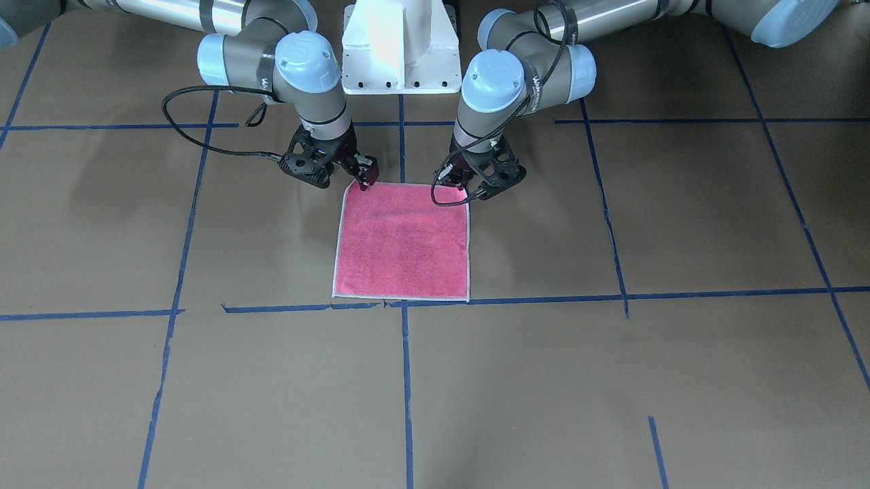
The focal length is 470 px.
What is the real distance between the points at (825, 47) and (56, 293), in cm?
172.8
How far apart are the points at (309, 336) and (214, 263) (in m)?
0.225
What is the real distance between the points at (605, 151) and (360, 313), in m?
0.603
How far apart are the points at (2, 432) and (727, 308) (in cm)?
121.1
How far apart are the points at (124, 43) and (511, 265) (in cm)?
99.2
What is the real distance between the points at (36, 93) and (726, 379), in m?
1.446
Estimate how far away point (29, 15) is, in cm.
68.3
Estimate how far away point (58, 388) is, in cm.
75.1
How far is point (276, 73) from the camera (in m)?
0.626
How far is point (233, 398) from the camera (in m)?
0.756
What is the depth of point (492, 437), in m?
0.750
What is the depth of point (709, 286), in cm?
87.5
